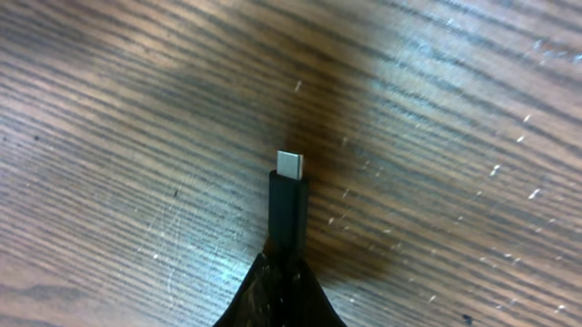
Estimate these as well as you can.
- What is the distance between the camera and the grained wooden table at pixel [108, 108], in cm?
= 9.2
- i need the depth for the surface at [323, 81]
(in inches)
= 3.2
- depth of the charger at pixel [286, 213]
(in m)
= 0.087
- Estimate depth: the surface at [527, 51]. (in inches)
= 2.9
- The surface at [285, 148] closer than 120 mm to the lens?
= yes
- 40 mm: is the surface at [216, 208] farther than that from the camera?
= yes
